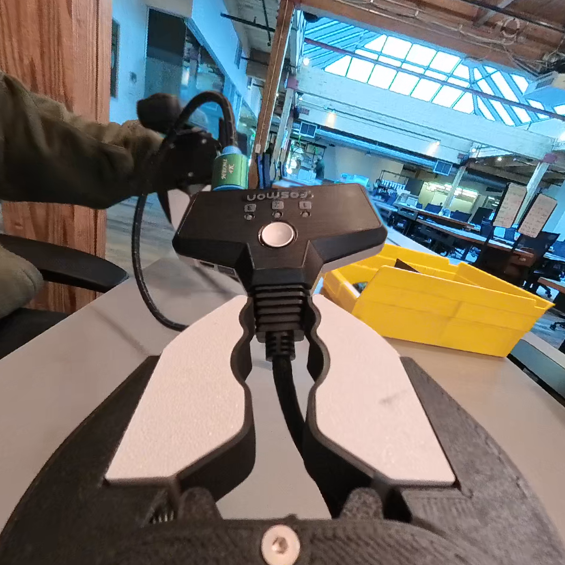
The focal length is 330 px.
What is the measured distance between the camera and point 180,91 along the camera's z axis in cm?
527.4

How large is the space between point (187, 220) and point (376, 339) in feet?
0.35

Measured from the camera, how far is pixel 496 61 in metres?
4.90

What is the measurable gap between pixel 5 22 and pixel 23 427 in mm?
889

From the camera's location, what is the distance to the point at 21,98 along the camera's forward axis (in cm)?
41.2

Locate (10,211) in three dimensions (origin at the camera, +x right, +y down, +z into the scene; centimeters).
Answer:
(-66.4, -16.5, 81.9)

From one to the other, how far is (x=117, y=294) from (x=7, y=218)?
0.68 metres

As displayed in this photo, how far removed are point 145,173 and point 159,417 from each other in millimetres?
464

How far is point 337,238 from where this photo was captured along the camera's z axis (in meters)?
0.15

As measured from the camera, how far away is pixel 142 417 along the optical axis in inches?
2.82

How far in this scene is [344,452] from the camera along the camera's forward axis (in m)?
0.06

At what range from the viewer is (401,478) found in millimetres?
60

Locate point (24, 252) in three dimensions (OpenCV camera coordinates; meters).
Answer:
(-0.349, -0.036, 0.446)

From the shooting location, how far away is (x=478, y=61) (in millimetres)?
4946

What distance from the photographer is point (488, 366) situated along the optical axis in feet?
1.51

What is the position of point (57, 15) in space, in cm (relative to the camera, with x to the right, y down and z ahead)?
(-44.6, -51.9, 71.1)

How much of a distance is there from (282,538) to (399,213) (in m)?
5.49
